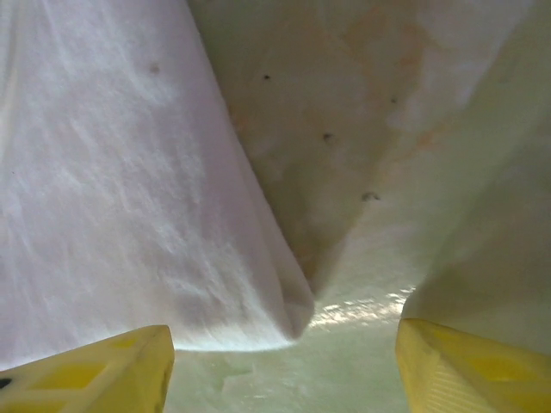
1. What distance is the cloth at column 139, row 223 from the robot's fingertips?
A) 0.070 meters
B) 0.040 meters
A
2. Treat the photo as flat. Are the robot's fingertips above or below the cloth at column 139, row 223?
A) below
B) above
A
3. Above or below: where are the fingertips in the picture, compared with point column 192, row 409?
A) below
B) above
B
